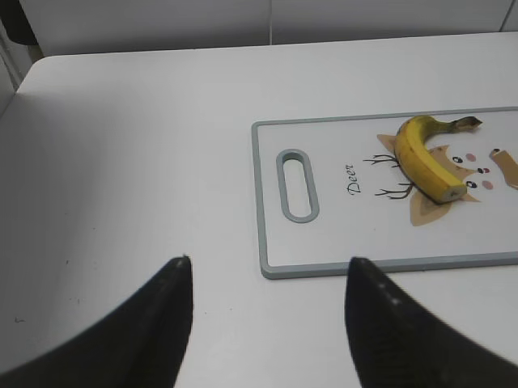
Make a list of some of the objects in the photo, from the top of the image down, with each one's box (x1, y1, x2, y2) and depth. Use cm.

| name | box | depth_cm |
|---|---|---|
| white cutting board | [253, 108, 518, 278] | 47.9 |
| yellow banana | [395, 116, 482, 204] | 44.0 |

